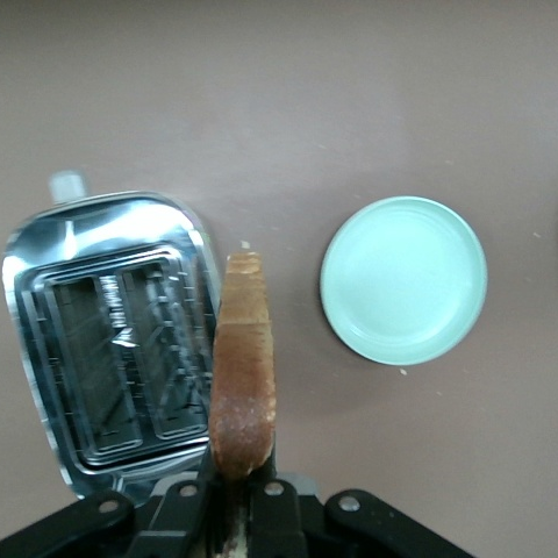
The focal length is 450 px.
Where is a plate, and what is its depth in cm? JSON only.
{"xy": [403, 276], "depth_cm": 54.4}
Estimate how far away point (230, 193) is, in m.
0.517
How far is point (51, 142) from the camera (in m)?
0.491
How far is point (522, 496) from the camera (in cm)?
60.6
